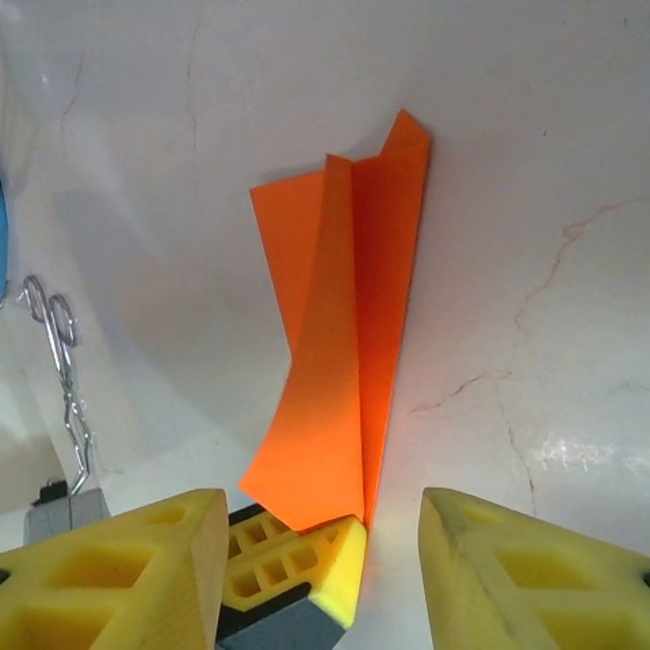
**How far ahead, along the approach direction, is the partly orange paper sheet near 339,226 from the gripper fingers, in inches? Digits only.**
3.7

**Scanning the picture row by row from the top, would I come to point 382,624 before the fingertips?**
no

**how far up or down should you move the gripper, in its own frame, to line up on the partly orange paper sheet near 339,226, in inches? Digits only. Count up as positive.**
1.0

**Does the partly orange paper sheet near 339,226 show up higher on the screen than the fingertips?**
yes

